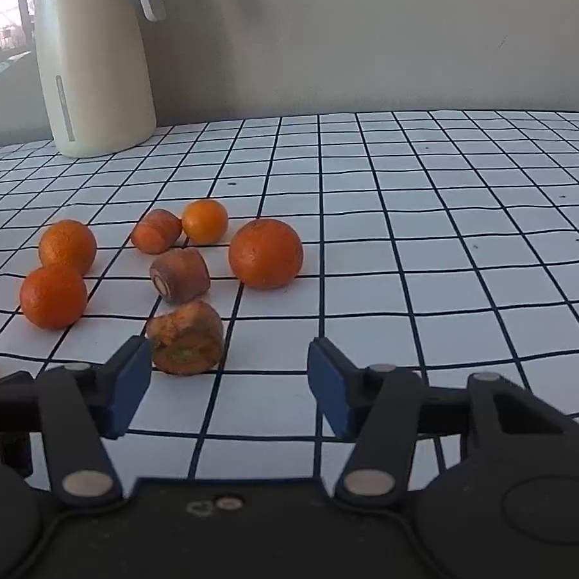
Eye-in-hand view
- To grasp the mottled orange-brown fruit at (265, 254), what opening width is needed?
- The mottled orange-brown fruit at (265, 254) is approximately 42 millimetres in width.
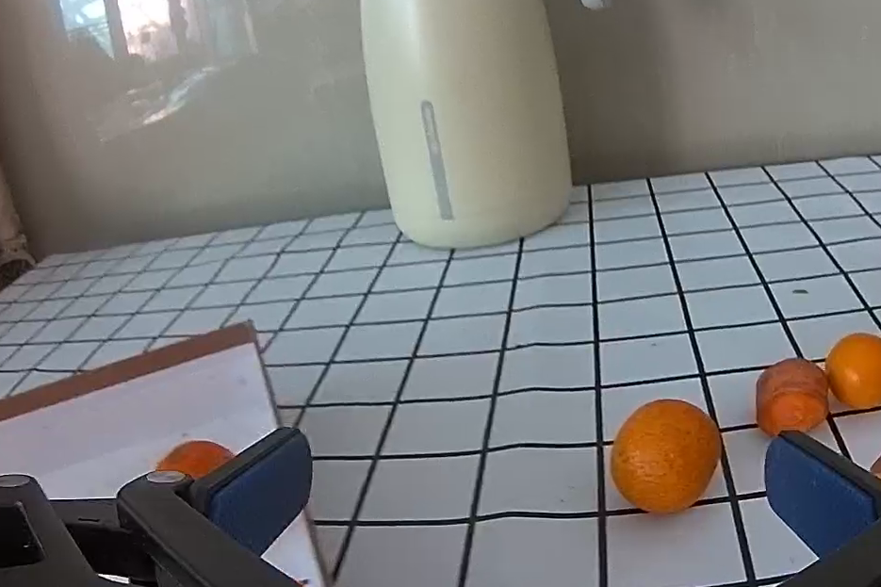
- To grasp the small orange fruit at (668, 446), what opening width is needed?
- The small orange fruit at (668, 446) is approximately 35 millimetres in width.
